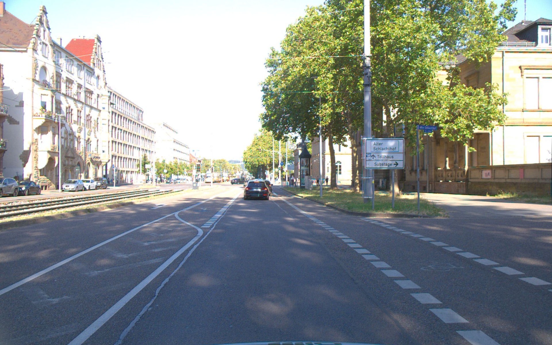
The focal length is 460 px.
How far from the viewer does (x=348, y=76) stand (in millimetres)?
32898

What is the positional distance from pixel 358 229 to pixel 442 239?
2.91 metres

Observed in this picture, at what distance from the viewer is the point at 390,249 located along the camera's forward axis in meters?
9.22

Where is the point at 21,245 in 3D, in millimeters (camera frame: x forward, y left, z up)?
(9665, 5402, -1503)

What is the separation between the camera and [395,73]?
2899 centimetres

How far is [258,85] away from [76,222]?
39975mm

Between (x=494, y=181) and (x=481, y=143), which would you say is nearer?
(x=494, y=181)

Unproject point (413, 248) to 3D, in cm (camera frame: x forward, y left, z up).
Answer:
(936, -268, -152)

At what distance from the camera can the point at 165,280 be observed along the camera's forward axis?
6562 mm

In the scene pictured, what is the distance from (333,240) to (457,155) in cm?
2551

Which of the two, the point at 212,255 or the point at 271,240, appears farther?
the point at 271,240

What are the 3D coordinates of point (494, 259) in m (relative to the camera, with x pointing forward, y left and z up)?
(8.09, -3.74, -1.49)

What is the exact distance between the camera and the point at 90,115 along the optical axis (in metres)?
74.9

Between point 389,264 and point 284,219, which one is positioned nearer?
point 389,264

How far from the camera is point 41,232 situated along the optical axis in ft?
39.5

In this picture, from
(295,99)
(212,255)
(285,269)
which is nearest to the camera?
(285,269)

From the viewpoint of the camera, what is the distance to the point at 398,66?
965 inches

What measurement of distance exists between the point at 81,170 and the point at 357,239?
6880 cm

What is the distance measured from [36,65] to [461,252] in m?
58.5

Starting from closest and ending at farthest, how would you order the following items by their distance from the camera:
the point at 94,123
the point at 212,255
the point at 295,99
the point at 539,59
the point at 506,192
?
the point at 212,255 < the point at 506,192 < the point at 539,59 < the point at 295,99 < the point at 94,123

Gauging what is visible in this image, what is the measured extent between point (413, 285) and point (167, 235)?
6.89m

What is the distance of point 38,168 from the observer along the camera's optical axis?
55922 mm

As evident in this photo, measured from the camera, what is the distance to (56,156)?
5875cm
